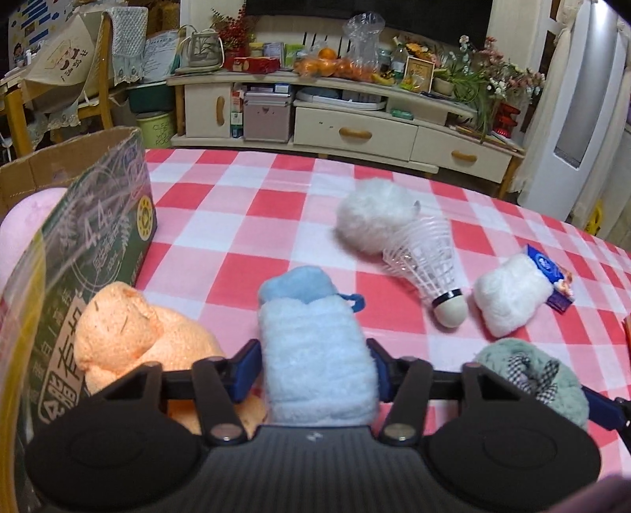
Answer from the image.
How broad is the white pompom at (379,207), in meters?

roughly 0.043 meters

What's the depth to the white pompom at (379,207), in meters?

roughly 0.213 meters

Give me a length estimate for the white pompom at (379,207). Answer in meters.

roughly 0.065 meters

